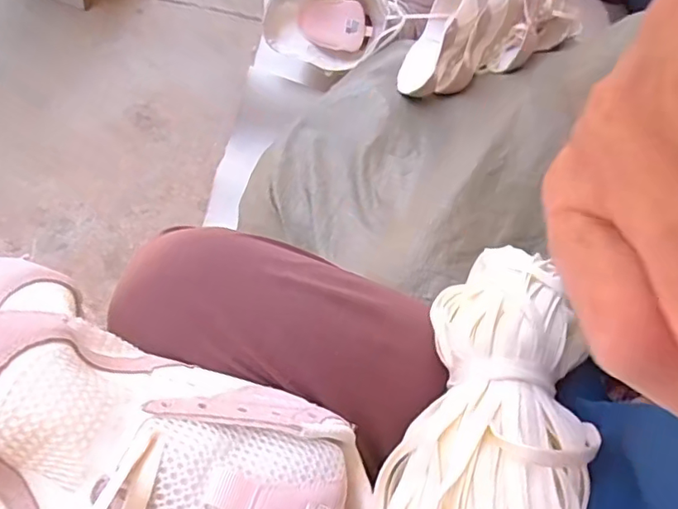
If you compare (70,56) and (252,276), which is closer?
(252,276)

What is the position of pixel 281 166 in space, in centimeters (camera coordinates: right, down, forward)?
(-7.3, -11.2, 69.2)

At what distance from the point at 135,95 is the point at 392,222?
2.189 ft

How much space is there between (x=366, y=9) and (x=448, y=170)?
1.544ft

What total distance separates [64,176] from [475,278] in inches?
31.93

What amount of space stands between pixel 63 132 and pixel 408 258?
2.396 ft

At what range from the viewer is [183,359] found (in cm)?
29.1

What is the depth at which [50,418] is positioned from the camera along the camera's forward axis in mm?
206

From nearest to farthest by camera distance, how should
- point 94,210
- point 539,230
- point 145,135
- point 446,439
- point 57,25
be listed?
point 446,439, point 539,230, point 94,210, point 145,135, point 57,25

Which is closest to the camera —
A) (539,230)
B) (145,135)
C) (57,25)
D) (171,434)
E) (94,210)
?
(171,434)

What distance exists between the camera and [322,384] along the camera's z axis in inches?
11.70

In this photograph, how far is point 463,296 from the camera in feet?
1.079

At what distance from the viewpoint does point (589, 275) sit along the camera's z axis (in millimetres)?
88

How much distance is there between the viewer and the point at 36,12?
44.51 inches

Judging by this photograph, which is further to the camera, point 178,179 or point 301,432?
point 178,179

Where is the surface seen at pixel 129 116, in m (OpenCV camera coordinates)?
(-0.390, -0.258, 1.019)

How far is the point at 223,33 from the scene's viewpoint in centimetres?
118.2

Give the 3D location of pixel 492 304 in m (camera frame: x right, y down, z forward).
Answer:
(0.086, 0.028, 0.301)

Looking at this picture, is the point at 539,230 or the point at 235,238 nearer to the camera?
the point at 235,238

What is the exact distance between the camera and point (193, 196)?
0.918 meters

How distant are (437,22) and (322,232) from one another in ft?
1.567

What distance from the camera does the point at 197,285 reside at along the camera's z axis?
0.291 meters

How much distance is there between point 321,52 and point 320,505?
33.06 inches
